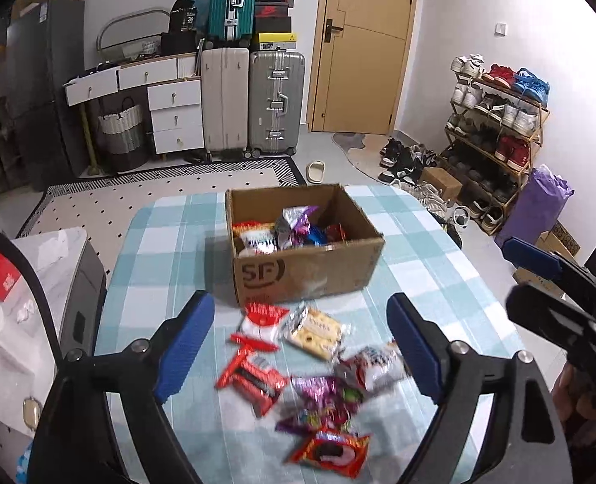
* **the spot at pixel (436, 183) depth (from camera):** 1.74 meters
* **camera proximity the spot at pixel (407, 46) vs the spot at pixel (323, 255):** the spot at pixel (323, 255)
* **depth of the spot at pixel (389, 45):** 2.08 meters
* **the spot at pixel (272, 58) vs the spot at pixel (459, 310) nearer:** the spot at pixel (459, 310)
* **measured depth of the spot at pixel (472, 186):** 1.69 meters
